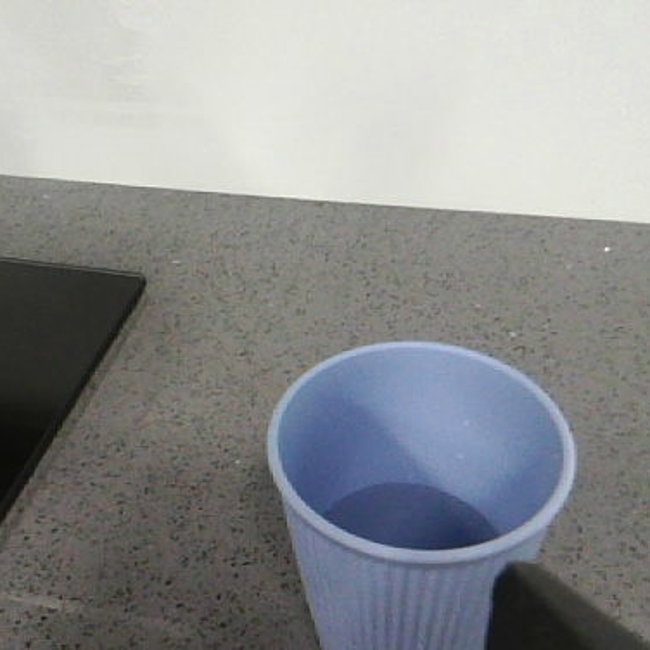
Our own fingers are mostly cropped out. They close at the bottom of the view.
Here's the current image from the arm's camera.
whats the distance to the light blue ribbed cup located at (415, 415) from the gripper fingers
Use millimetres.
About 171 millimetres.
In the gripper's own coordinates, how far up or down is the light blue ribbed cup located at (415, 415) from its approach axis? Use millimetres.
32 millimetres down.
